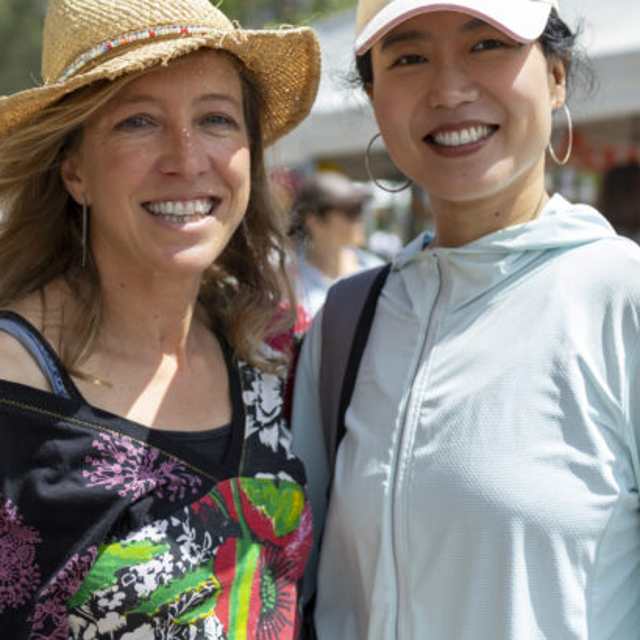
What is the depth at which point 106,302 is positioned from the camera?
1.74 metres

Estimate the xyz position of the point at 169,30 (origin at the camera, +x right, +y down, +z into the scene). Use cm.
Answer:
(-26, -49, 159)

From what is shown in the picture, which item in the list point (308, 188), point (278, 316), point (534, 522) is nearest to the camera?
point (534, 522)

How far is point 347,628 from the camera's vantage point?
1.68 meters

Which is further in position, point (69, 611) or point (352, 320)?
point (352, 320)

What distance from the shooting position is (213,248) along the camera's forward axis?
1.70m

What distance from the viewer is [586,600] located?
1.43 m

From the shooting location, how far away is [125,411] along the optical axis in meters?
1.59

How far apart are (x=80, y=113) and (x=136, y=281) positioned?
0.33m

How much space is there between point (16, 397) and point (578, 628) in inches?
35.4

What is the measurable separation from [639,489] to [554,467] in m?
0.13

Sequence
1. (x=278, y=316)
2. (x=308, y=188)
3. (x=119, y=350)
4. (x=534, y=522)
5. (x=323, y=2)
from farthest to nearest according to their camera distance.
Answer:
1. (x=323, y=2)
2. (x=308, y=188)
3. (x=278, y=316)
4. (x=119, y=350)
5. (x=534, y=522)

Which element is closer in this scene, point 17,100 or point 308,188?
point 17,100

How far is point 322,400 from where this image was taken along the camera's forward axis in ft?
6.01

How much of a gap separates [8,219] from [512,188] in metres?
0.94

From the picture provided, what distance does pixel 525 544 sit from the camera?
1.43 metres

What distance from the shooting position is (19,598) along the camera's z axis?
1412 millimetres

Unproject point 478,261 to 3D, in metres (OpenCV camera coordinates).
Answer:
(0.27, -0.10, 1.64)

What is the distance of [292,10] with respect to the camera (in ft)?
50.6

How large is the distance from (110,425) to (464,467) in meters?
0.56

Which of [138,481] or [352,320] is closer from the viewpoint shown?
[138,481]

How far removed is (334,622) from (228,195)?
0.78 metres

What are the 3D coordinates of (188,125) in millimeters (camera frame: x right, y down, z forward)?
(-229, -337, 1633)
